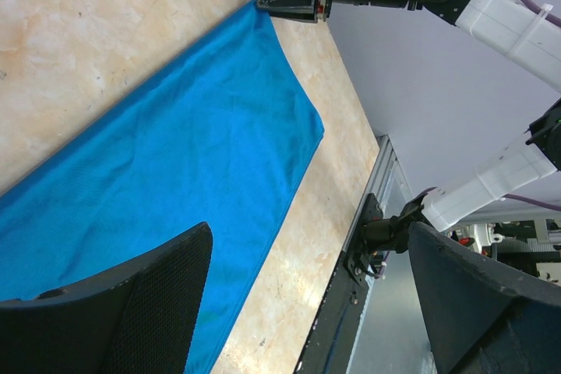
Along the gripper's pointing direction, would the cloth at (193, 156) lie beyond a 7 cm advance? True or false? True
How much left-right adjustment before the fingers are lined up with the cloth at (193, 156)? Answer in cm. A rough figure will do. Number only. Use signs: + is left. 13
